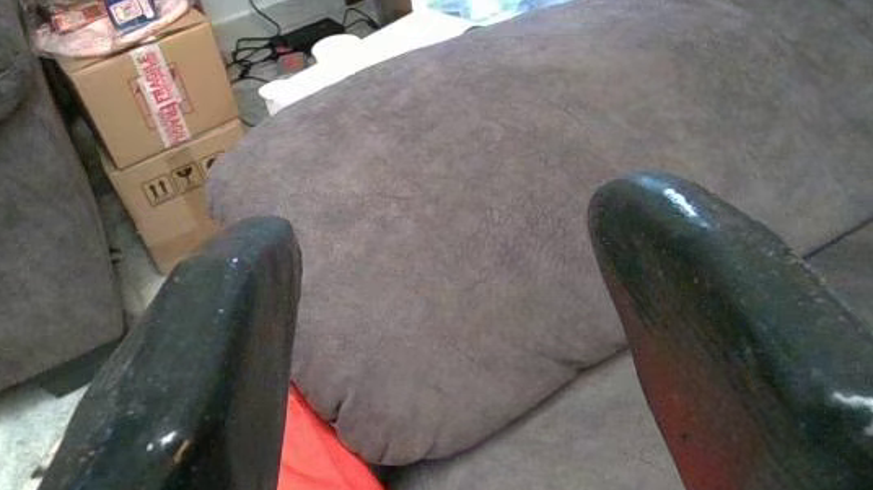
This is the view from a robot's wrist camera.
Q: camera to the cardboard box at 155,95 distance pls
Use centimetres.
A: Looks like 100.5 cm.
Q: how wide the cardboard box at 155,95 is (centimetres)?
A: 21.3 cm
